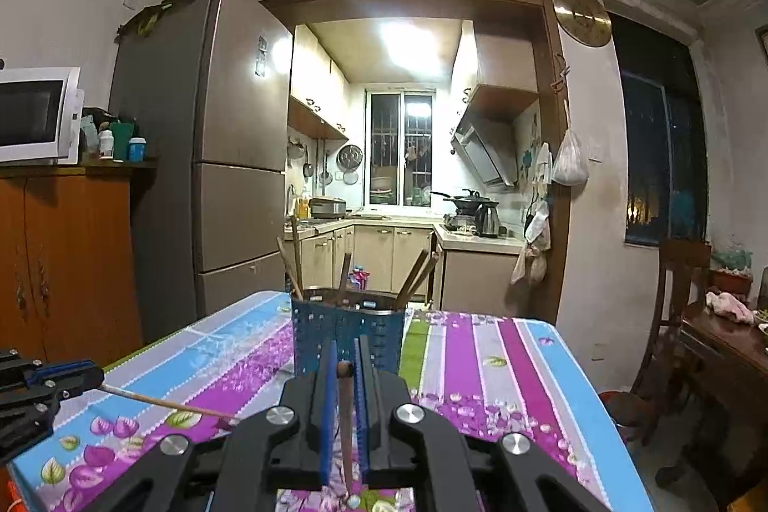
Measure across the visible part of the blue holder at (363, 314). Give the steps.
True span: about 14.3 cm
Edge pixels: (293, 331), (403, 329)
Span in pixels = sqrt((403 - 293)^2 + (331 - 329)^2) = 110 px
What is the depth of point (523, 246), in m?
1.645
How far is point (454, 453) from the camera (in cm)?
6.4
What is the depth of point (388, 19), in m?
1.995
